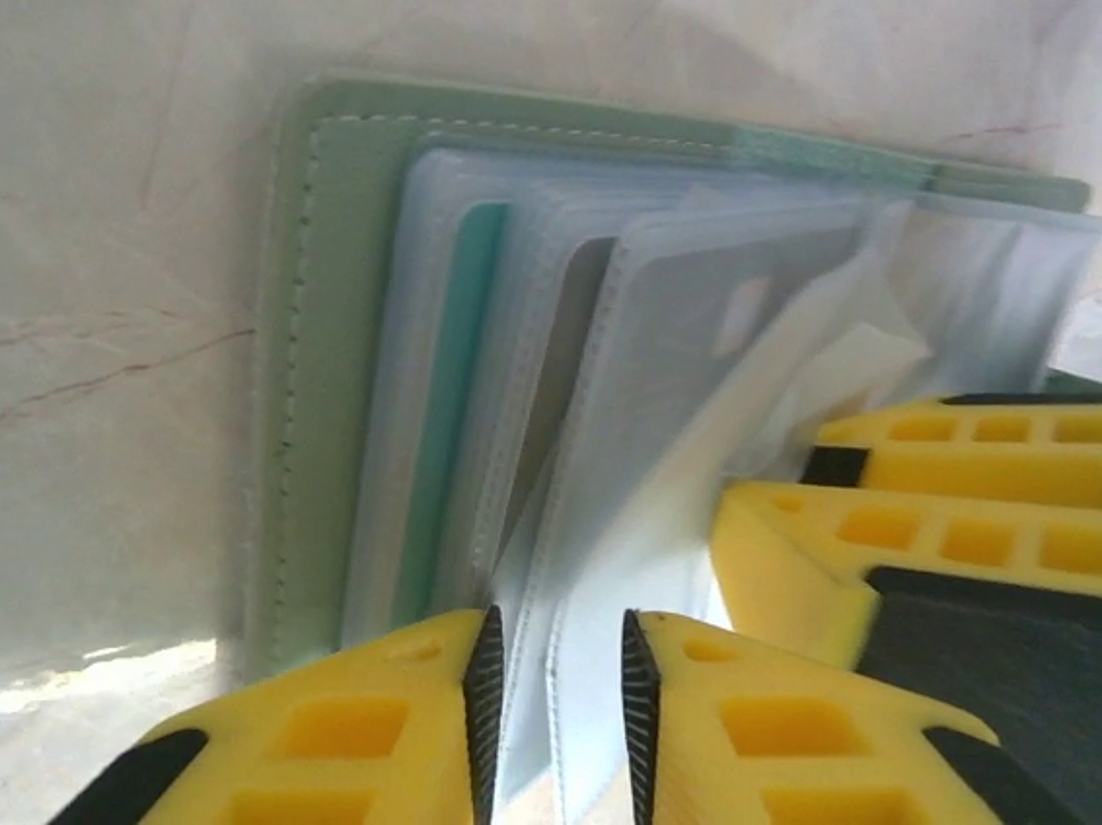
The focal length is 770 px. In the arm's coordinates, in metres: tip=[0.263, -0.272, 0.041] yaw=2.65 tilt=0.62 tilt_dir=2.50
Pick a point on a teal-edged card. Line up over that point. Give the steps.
Teal-edged card: pixel (456, 397)
Spot straight below the gripper: (525, 605)
Gap right in the image ≈ -0.005 m
Gap up in the image ≈ 0.033 m
Image right, in the arm's axes = (cos(yaw), sin(yaw)) = (cos(2.65), sin(2.65)) = (-0.882, 0.472)
Image up, in the arm's axes = (-sin(yaw), cos(yaw)) = (-0.472, -0.882)
Move = gap right × image right + gap up × image up = -0.005 × (-0.882, 0.472) + 0.033 × (-0.472, -0.882) = (-0.011, -0.031) m
Target = tip + move = (0.263, -0.272) + (-0.011, -0.031) = (0.252, -0.303) m
Length of the move = √((-0.011)² + (-0.031)²) = 0.033 m
Lined up already (within 0.02 m)? 0.033 ≥ 0.02, so no
